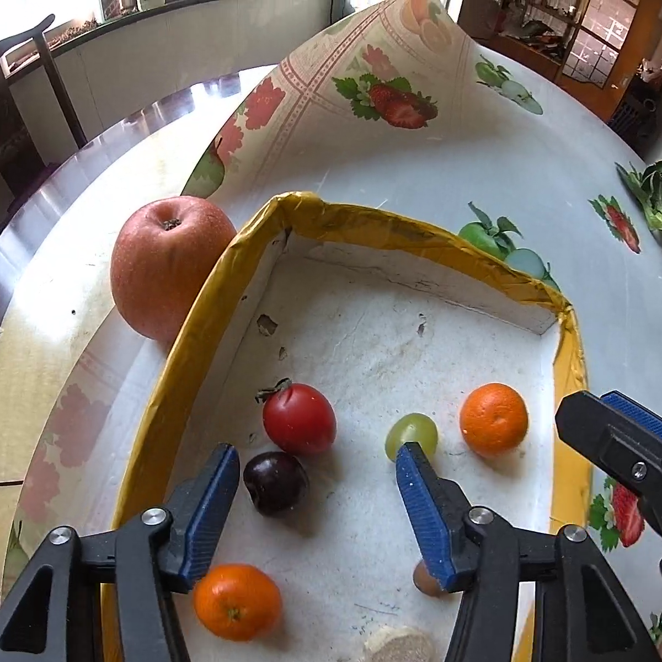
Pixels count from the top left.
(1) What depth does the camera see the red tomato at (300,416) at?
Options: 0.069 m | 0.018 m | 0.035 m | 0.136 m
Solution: 0.136 m
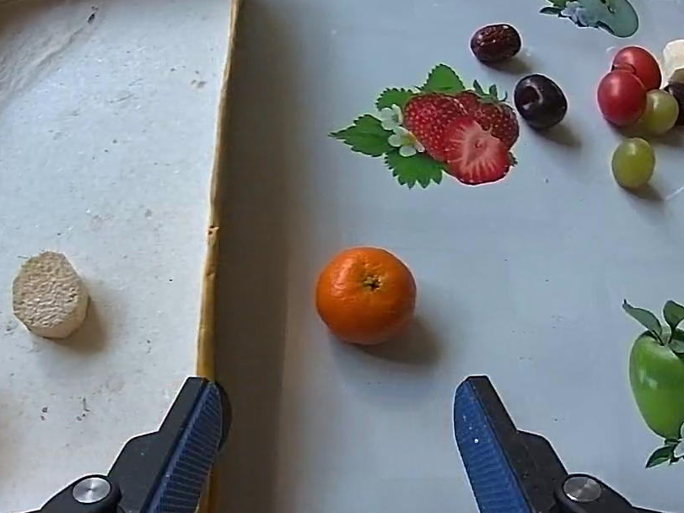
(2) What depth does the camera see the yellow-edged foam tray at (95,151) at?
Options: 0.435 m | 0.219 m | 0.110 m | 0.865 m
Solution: 0.219 m
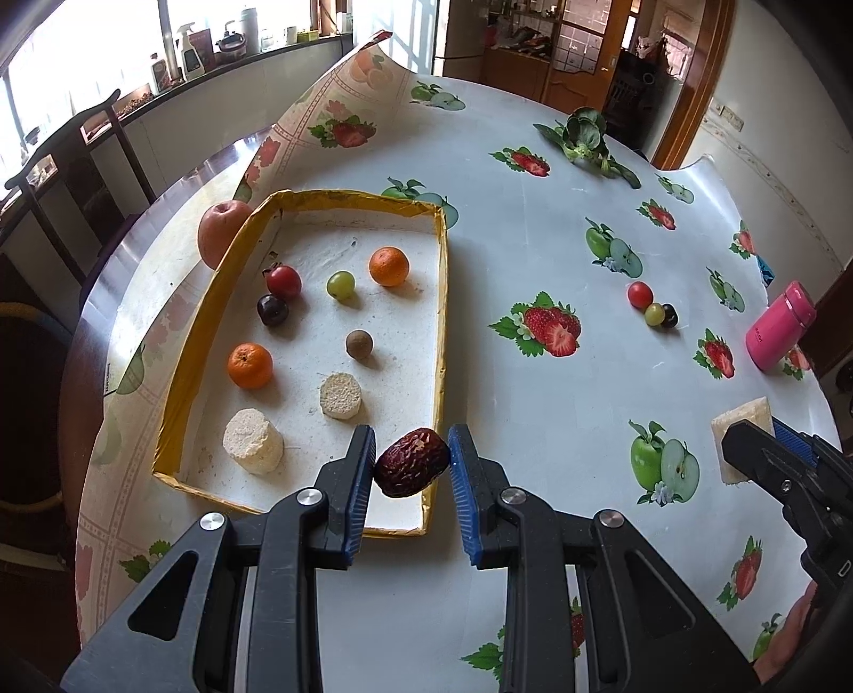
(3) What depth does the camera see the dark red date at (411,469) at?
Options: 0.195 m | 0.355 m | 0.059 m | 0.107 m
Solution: 0.107 m
